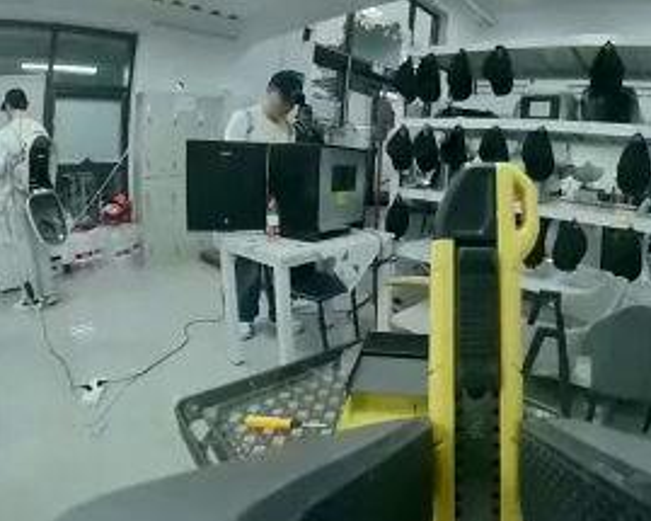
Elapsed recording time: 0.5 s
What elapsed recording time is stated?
The stated elapsed recording time is 0.5 s.
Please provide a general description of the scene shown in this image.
The image shows an indoor workspace with a pale floor, where a person in a dark cap stands behind a white table and another person stands near the left edge. Shelves along the right side hold many dark, rounded items, and a cable runs across the floor. In the foreground there are black and yellow equipment parts and a dark perforated tray.
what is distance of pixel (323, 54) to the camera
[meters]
about 5.59 m
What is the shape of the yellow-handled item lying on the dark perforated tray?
It is long and slender, with a thicker handle and a thin shaft.
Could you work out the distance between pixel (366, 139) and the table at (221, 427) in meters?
about 6.12 m
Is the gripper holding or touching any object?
It is not clear from this view that the gripper is holding or touching any object.
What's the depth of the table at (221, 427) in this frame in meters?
about 0.77 m
